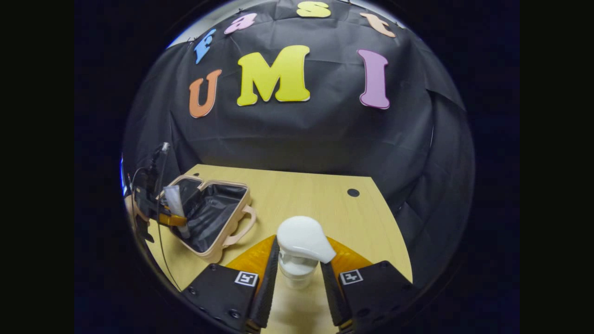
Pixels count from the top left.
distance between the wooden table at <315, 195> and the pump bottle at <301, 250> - 49 centimeters
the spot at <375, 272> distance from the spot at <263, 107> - 74 centimeters
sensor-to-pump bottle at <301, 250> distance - 10 centimeters
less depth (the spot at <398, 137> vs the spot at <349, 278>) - The spot at <349, 278>
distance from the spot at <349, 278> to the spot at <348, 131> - 68 centimeters
